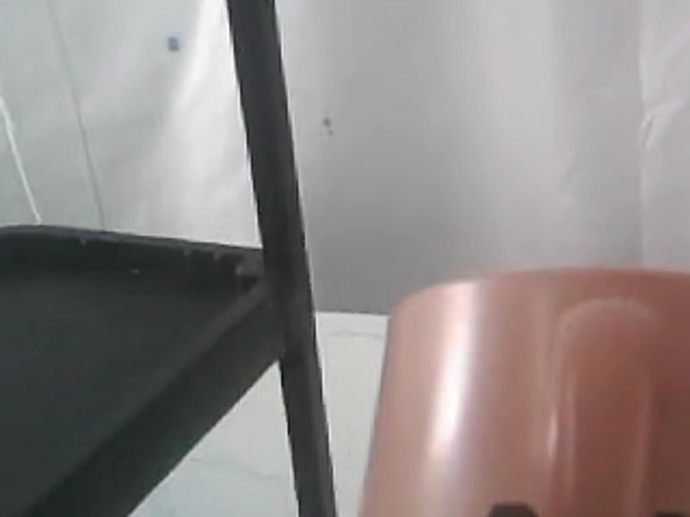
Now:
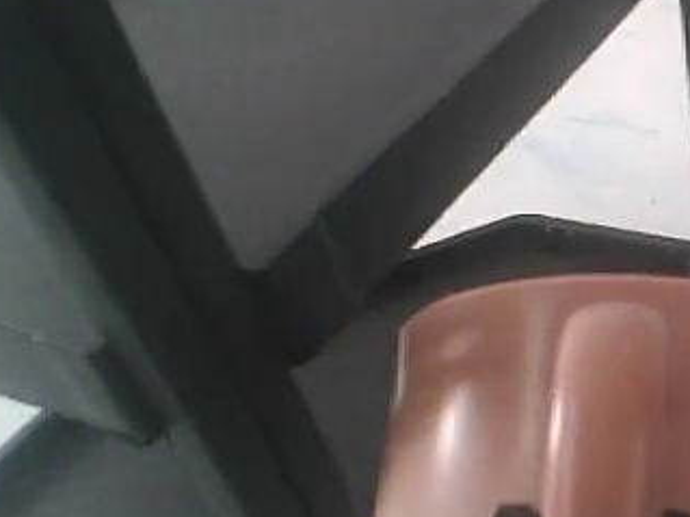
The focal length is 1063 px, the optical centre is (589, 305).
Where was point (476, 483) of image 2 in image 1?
moved
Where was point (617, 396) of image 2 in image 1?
moved
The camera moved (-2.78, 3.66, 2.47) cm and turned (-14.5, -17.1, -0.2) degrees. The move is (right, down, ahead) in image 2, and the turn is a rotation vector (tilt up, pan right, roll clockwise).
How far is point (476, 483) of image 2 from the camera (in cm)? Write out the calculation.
Match in image 1: it moved, so can't triangulate
Depth ~ 11.8 cm
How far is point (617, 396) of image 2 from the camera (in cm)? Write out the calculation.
Match in image 1: it moved, so can't triangulate
Depth ~ 10.2 cm
